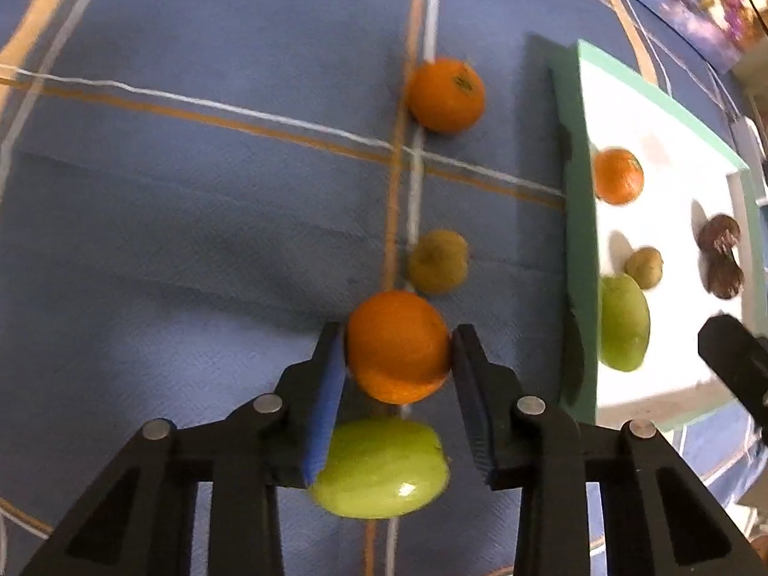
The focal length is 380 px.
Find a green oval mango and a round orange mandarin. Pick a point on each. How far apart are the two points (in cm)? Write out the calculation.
Green oval mango: pixel (379, 467), depth ≈ 10.3 cm
Round orange mandarin: pixel (398, 344), depth ≈ 11.0 cm
Difference across the image ≈ 4.1 cm
Depth difference = 11.0 - 10.3 = 0.7 cm
Distance = √(difference across the image² + depth difference²) = √(4.1² + 0.7²) = 4.2 cm
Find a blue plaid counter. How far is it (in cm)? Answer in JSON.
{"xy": [172, 199], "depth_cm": 12.9}
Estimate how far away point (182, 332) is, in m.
0.121
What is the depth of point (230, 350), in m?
0.125
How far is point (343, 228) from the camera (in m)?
0.150
